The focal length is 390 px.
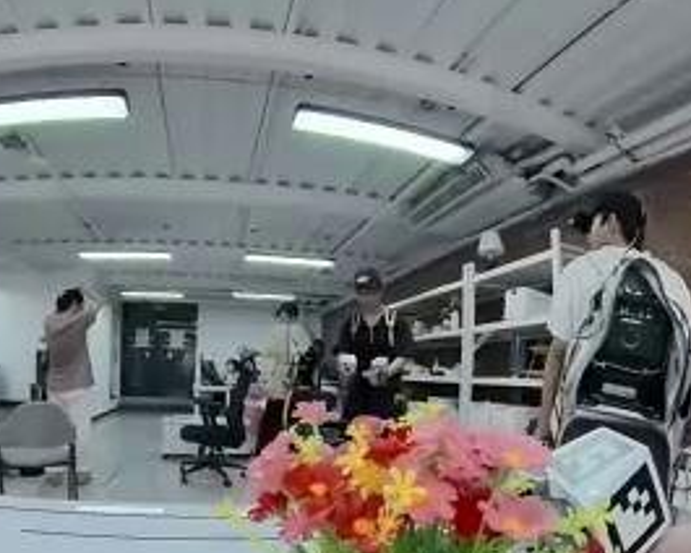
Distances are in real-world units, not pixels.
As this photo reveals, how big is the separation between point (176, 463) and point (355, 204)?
3416 millimetres

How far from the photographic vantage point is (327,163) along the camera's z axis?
393.0cm

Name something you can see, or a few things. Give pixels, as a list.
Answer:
- flowers [421, 494]

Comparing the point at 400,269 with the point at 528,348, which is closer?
the point at 528,348

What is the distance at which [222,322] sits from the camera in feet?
18.331

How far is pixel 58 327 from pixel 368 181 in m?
3.265

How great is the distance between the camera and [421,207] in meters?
4.280

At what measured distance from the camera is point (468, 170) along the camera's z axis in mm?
3456

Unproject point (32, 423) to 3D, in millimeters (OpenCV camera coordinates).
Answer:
(-1744, 735, 1655)

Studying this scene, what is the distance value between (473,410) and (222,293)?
3.873m

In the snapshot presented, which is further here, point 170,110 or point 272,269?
point 272,269

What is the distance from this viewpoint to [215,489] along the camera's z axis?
2801mm

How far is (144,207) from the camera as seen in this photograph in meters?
4.392

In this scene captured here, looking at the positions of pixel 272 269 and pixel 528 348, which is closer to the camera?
pixel 528 348

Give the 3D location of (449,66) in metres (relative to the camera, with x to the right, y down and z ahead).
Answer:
(0.701, -1.384, 2.643)

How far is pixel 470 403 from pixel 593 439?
3.338 metres

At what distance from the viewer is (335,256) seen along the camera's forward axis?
5.680 meters

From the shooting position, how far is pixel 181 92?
2.753m
